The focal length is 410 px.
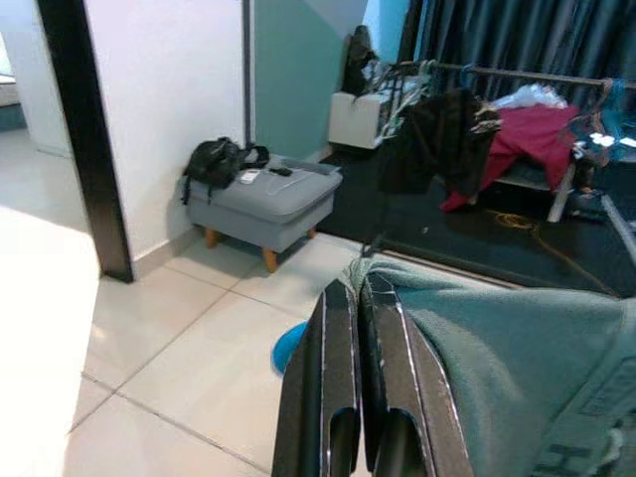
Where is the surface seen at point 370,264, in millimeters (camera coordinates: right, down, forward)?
(13, 8, 110)

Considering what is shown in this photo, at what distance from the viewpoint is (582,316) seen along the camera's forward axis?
121 mm

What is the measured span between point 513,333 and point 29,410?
1254mm

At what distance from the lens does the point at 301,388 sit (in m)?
0.070

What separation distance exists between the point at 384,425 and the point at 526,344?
73mm

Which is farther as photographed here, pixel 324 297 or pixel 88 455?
pixel 88 455

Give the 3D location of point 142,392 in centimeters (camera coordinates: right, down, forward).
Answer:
(-47.7, 41.1, 106.6)

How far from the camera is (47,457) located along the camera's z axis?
94.0cm

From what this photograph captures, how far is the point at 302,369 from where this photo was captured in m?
0.073

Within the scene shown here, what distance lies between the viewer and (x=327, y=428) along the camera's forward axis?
0.064 metres

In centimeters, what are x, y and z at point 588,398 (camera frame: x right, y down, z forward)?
(8.1, 4.9, 12.2)

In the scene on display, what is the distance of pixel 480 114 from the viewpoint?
4.094 ft

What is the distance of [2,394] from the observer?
1029 mm

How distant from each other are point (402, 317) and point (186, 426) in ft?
3.602

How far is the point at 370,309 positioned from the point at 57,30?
1.362 metres

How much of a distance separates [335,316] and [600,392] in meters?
0.094

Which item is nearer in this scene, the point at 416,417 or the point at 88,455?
the point at 416,417

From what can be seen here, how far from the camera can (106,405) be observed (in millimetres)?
1032

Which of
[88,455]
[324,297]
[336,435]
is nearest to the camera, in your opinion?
[336,435]

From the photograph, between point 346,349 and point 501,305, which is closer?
point 346,349

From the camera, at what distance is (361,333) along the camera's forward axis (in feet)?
0.280

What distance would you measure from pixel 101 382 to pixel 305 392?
122.1cm

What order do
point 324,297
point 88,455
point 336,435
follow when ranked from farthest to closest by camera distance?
point 88,455
point 324,297
point 336,435
